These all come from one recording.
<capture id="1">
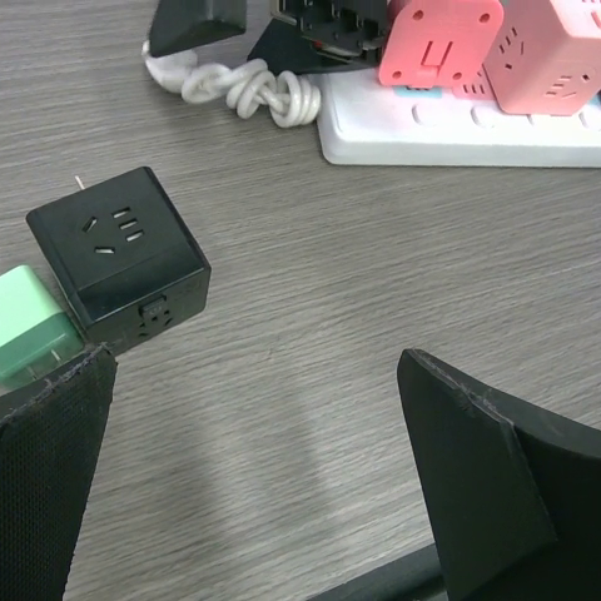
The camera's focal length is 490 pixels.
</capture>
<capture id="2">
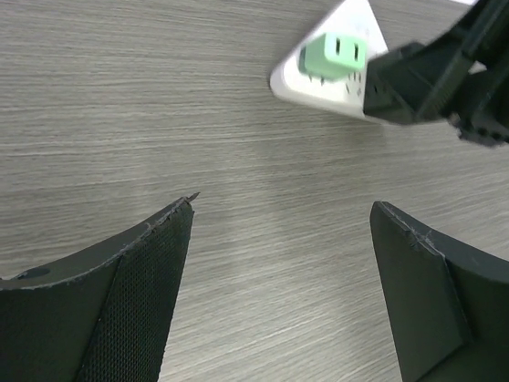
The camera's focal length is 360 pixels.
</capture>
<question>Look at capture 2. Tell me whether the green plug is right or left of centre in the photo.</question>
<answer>right</answer>
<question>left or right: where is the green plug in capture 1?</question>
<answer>left</answer>
